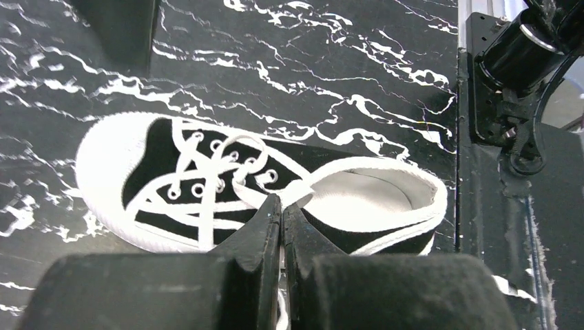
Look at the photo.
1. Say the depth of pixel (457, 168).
274 mm.
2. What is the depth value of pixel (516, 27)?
277 mm.
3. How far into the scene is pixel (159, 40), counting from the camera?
297 mm.
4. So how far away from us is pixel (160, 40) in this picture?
298 mm.
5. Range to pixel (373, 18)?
352 mm.
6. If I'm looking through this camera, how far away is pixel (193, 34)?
306 mm.
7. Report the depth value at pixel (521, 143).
278 mm.
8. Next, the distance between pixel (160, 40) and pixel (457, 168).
314 mm.
